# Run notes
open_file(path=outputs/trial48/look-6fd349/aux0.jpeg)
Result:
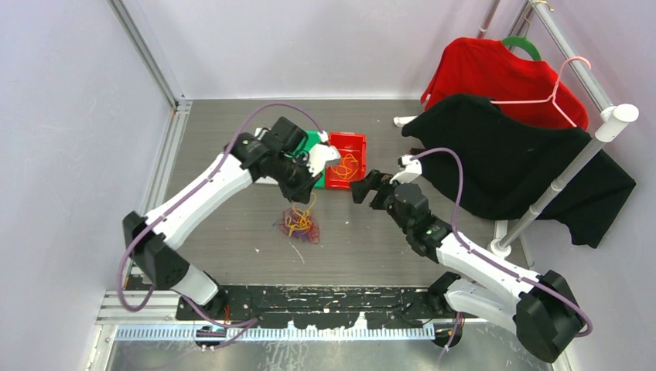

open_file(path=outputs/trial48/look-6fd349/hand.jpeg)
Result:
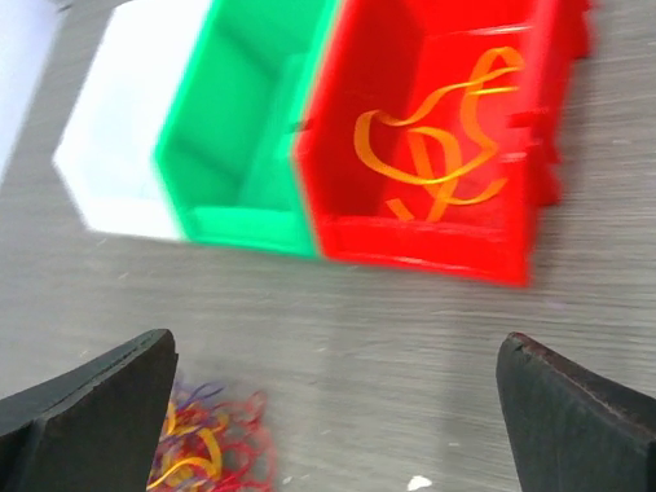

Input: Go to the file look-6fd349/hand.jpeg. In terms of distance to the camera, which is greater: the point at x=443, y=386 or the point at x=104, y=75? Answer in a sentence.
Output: The point at x=104, y=75 sits farther back.
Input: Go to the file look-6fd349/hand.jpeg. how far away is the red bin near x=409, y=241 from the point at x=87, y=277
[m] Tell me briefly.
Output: Around 0.340 m, point to point.
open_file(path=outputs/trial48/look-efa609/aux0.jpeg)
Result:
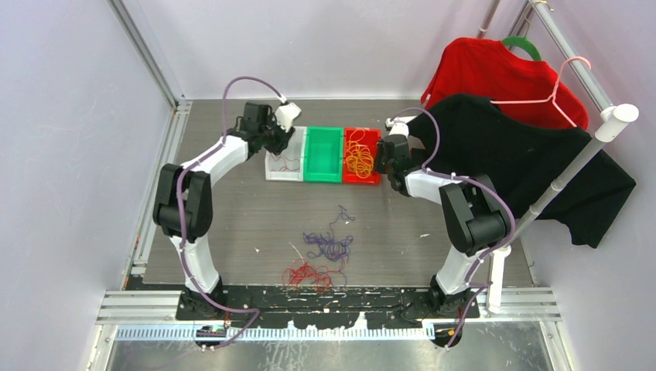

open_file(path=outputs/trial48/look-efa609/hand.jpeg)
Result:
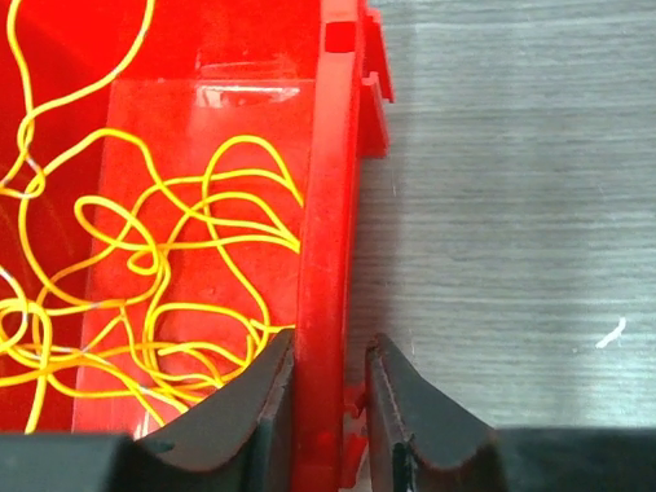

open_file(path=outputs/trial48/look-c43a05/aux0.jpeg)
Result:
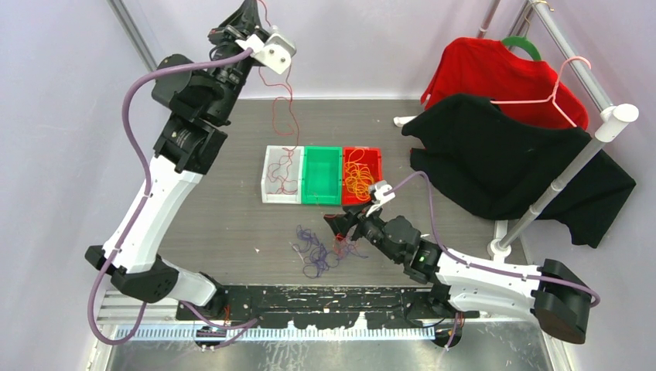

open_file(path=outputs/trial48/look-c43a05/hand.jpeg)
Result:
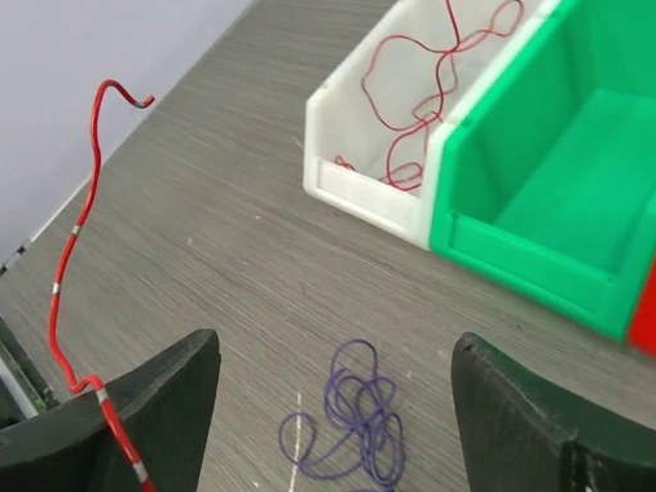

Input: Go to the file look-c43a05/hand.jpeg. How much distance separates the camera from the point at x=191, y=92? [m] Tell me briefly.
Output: About 0.652 m from the camera.
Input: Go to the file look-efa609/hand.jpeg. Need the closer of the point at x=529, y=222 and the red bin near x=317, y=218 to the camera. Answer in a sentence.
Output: Pretty sure it's the red bin near x=317, y=218.
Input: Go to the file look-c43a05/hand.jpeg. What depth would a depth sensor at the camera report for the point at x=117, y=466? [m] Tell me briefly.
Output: Maybe 0.082 m.
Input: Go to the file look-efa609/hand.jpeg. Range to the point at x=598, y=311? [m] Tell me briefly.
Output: About 0.179 m.
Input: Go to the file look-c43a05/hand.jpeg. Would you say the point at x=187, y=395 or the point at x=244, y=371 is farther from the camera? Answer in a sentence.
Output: My answer is the point at x=244, y=371.
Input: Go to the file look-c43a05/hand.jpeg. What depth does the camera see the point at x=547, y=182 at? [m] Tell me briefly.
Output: Depth: 0.357 m.
